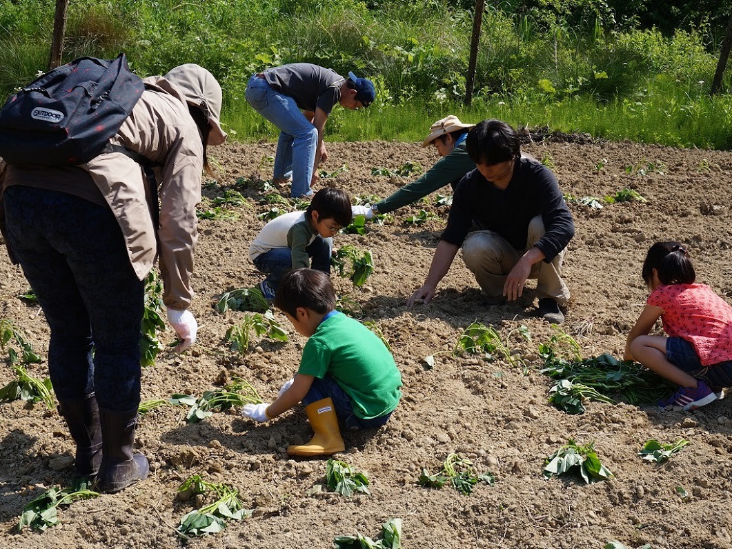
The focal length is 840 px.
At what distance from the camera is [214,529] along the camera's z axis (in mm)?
3196

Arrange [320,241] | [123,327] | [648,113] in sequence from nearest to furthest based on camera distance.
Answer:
[123,327] < [320,241] < [648,113]

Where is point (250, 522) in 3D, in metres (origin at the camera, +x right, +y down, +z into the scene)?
(-0.45, 0.96, 3.26)

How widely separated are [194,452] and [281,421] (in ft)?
1.59

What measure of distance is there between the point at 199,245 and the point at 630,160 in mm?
4462

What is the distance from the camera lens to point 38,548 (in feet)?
10.2

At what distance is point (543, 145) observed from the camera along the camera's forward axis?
886 cm

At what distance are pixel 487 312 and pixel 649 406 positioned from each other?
1.36m

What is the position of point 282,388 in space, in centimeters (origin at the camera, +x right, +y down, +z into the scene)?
(-39, 53, 392)

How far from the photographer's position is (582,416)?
401cm

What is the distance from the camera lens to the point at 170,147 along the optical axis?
10.0 feet

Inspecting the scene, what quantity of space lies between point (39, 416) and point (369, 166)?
486cm

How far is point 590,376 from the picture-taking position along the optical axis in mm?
4335

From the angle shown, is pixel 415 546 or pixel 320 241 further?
pixel 320 241

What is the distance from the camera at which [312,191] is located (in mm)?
7342

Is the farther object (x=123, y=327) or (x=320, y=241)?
(x=320, y=241)

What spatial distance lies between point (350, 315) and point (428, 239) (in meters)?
1.57

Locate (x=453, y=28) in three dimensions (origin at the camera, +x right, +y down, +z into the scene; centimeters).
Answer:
(135, -380, 1305)

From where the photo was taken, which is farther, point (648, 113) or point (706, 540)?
point (648, 113)

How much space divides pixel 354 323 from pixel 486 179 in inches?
69.6

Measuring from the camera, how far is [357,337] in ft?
12.2

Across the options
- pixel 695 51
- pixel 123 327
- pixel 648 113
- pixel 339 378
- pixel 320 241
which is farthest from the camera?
pixel 695 51

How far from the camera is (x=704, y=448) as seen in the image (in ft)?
12.2
